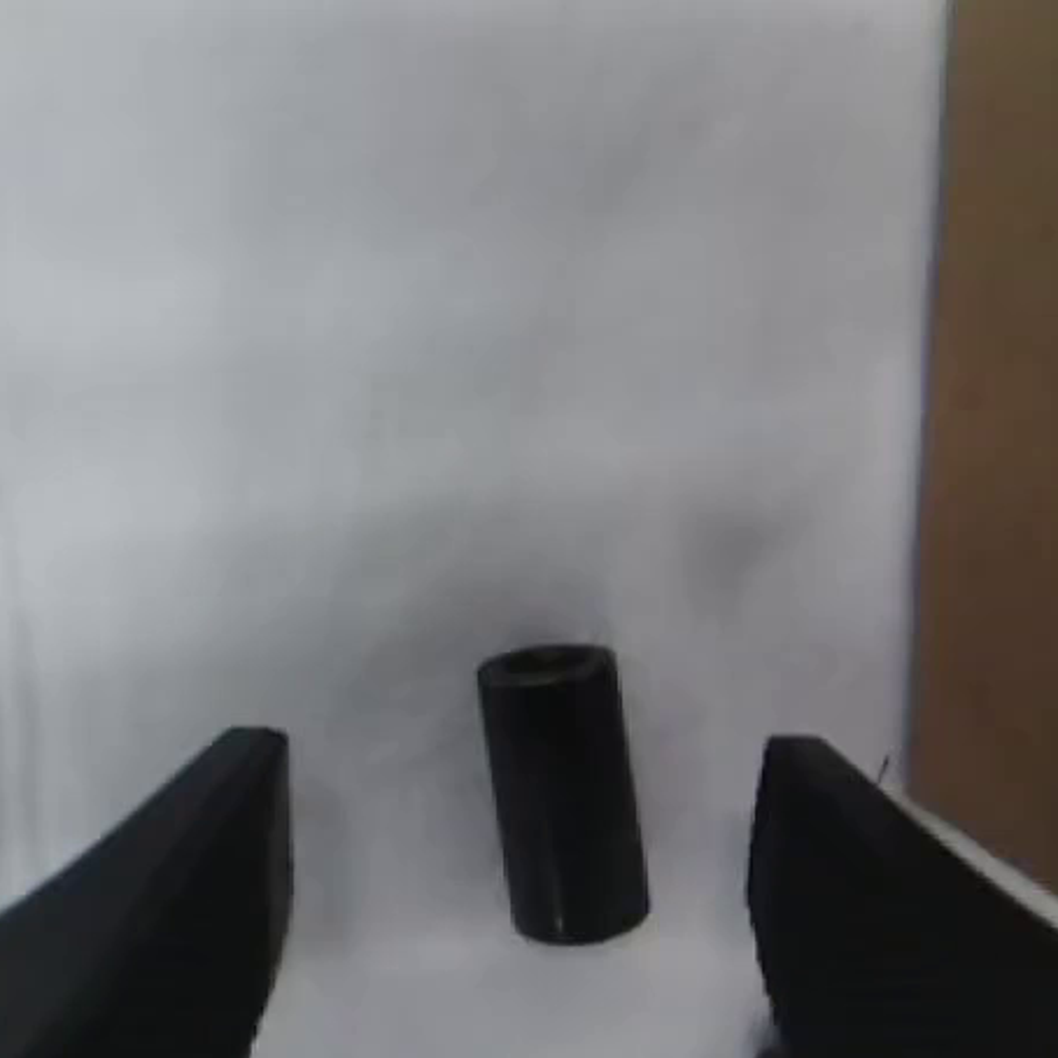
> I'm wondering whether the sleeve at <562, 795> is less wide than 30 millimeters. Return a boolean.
true
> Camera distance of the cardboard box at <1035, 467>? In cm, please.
13.5 centimeters
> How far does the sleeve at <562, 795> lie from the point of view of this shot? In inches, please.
5.8 inches
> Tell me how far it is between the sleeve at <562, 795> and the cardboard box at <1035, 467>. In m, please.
0.070 meters
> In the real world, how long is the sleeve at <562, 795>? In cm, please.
3.8 centimeters
